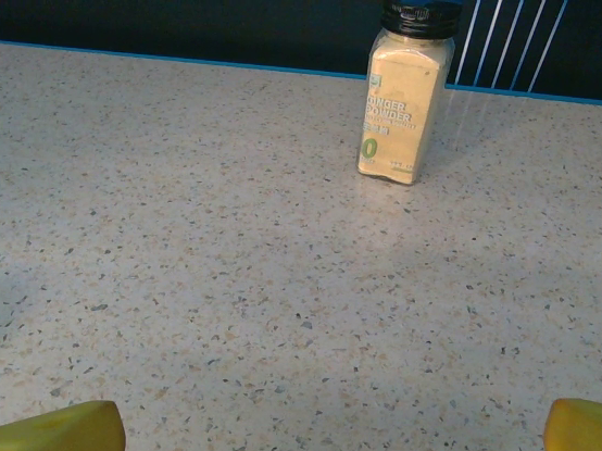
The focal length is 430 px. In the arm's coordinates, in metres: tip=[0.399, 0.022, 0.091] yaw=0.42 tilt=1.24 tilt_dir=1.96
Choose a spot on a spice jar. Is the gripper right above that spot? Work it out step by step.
Spice jar: at (405, 98)
Going straight down, the gripper lands: below the image
Gap right in the image ≈ 0.045 m
Gap up in the image ≈ 0.197 m
Image right, in the arm's axes = (cos(yaw), sin(yaw)) = (cos(0.42), sin(0.42)) = (0.913, 0.408)
Image up, in the arm's axes = (-sin(yaw), cos(yaw)) = (-0.408, 0.913)
Move = gap right × image right + gap up × image up = 0.045 × (0.913, 0.408) + 0.197 × (-0.408, 0.913) = (-0.039, 0.198) m
Target = tip + move = (0.399, 0.022) + (-0.039, 0.198) = (0.360, 0.220) m
Distance to move = √((-0.039)² + 0.198²) = 0.202 m
Lined up (within 0.02 m)? 0.202 ≥ 0.02, so no
